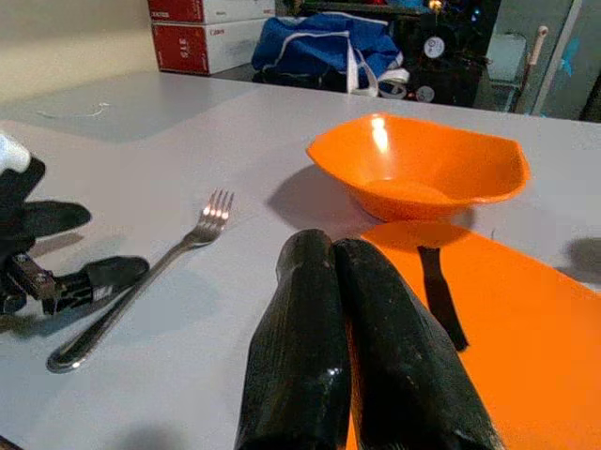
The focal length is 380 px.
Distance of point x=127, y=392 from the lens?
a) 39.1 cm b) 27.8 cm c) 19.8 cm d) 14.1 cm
c) 19.8 cm
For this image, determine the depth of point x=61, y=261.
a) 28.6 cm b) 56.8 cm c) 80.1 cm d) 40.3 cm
a) 28.6 cm
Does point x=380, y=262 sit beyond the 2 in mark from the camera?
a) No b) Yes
b) Yes
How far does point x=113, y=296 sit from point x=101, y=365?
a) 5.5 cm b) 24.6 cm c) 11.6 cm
a) 5.5 cm
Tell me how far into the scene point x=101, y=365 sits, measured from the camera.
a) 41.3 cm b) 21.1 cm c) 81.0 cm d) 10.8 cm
b) 21.1 cm
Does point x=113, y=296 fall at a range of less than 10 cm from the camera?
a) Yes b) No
b) No
